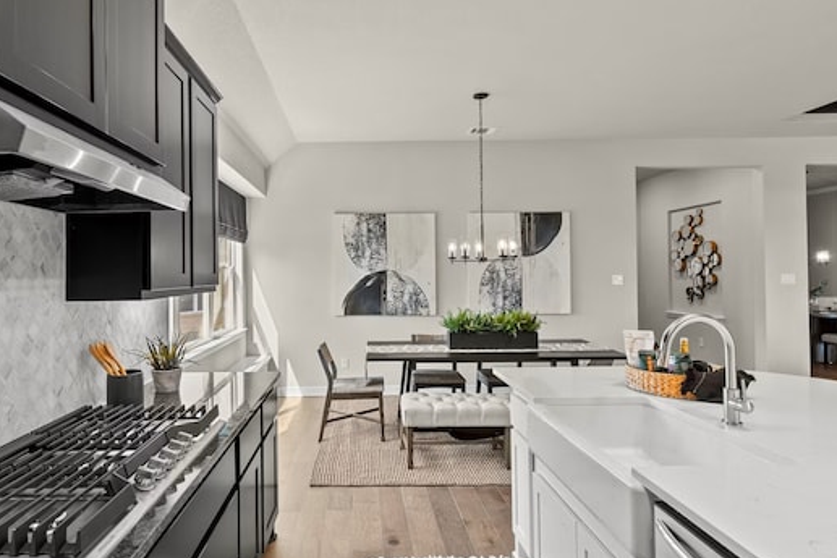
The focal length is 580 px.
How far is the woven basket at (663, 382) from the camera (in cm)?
208.6
